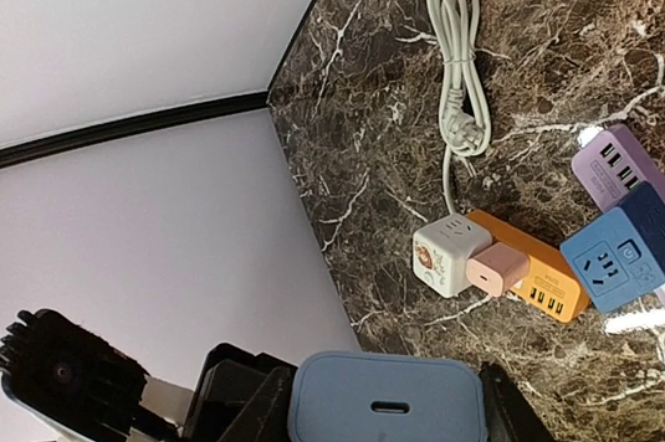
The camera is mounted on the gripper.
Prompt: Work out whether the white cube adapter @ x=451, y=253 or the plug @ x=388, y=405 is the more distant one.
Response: The white cube adapter.

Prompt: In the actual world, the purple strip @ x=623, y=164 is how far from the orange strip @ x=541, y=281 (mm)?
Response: Around 140 mm.

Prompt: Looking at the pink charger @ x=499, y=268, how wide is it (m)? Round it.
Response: Around 0.05 m.

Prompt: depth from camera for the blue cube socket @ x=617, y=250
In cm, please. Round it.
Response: Around 23 cm.

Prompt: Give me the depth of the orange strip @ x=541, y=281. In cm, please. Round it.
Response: Around 37 cm.

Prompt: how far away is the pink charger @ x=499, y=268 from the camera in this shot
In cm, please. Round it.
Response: Around 36 cm.

